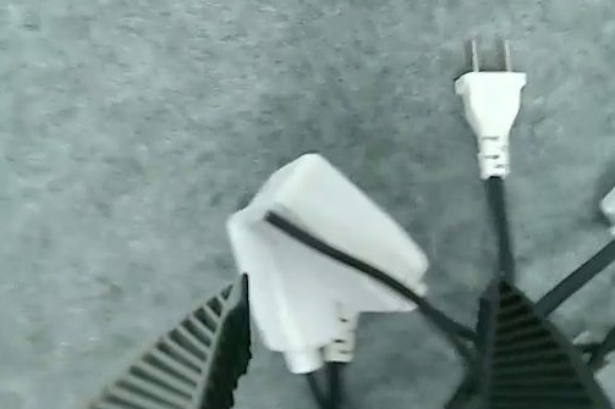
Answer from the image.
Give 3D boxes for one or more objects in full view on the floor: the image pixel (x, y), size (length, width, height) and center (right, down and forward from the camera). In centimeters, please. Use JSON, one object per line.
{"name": "white power adapter", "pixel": [305, 304], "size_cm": [5.9, 5.5, 4.0], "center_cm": [0.3, 2.1, 18.5]}

